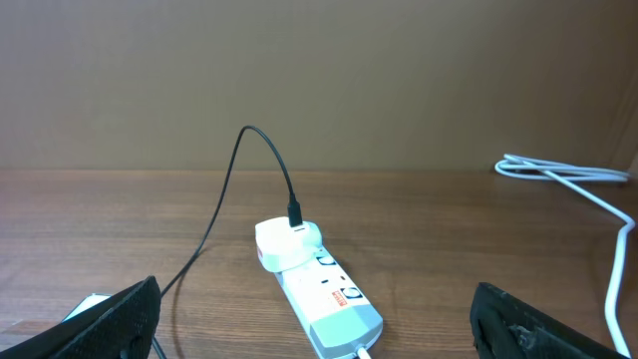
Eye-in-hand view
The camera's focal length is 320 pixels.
the white plug at (289, 243) physical width - 0.068 m
sensor-to-white plug at (289, 243) distance - 0.340 m
